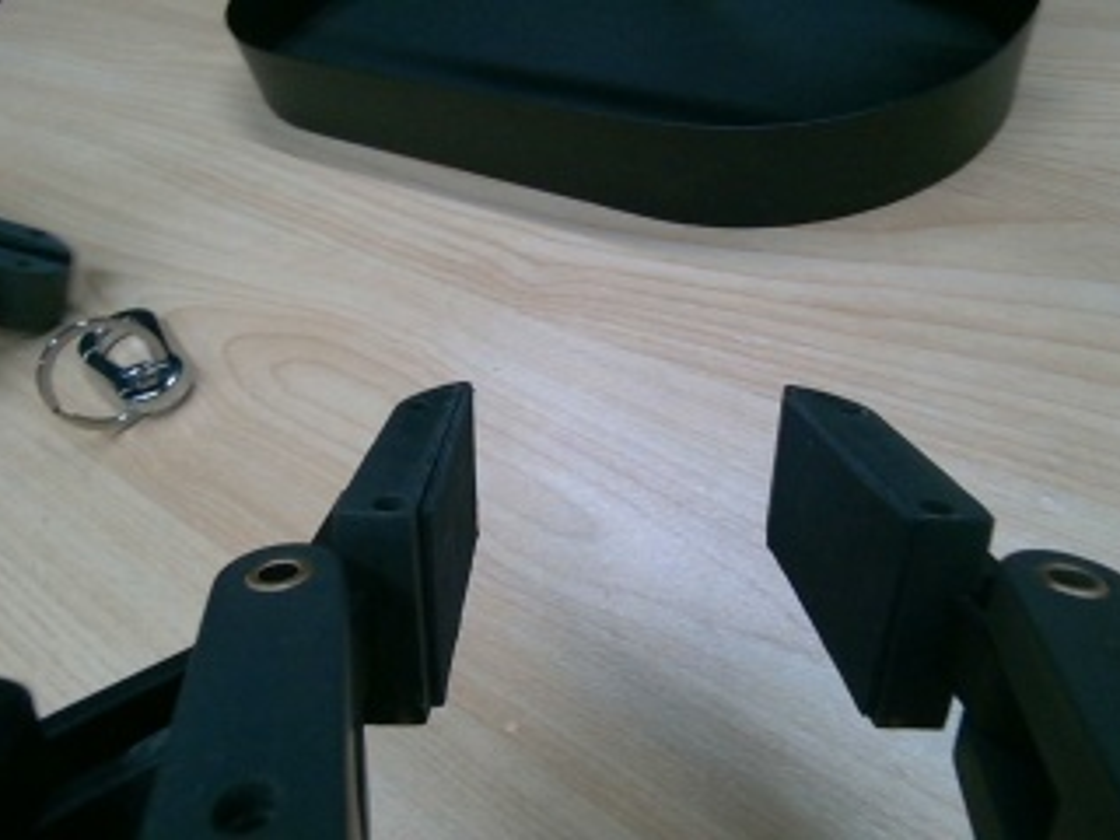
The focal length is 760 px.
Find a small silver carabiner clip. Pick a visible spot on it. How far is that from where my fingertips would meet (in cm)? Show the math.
Where the fingertips would meet: pixel (622, 464), depth ≈ 11.2 cm
Small silver carabiner clip: pixel (145, 386), depth ≈ 19.9 cm
Ahead = object depth - fingertip depth = 19.9 - 11.2 = 8.7 cm
Right of the fingertips ≈ -11.8 cm
Down from the fingertips ≈ -1.5 cm
Total distance = √(ahead² + right² + down²) = √(8.7² + (-11.8)² + (-1.5)²) = 14.7 cm
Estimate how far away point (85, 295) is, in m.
0.24
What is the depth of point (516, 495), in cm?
16.5
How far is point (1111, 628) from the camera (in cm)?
6.1
